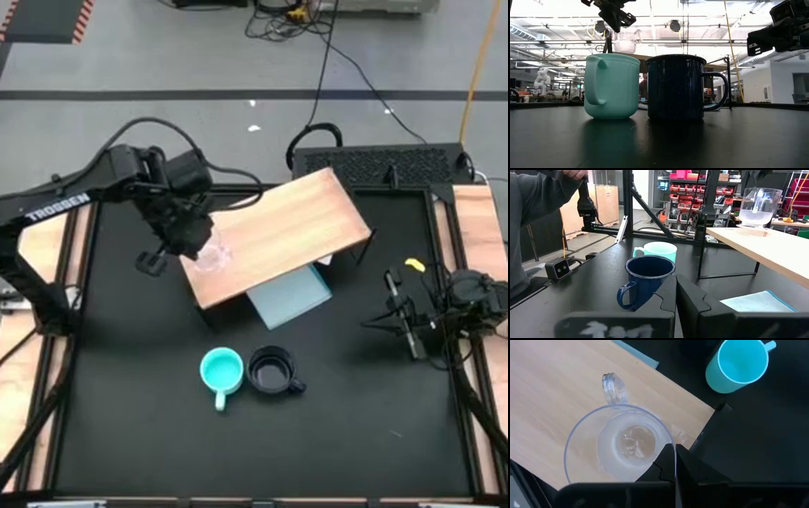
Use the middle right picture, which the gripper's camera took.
<question>does the tool need to go right to center on the shelf board at 771,250
Return a boolean.</question>
<answer>true</answer>
<question>Approach-axis distance from fingertips to the shelf board at 771,250, please.</question>
<answer>~148 mm</answer>
